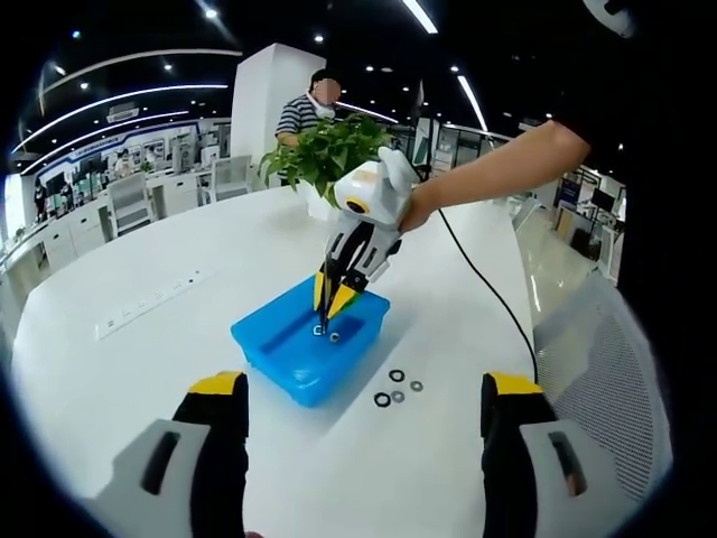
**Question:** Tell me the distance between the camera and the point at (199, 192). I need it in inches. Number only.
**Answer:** 79.7

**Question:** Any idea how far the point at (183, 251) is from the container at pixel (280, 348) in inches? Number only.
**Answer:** 16.7

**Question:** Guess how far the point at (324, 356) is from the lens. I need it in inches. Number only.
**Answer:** 10.8

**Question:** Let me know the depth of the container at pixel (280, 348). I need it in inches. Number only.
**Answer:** 10.9

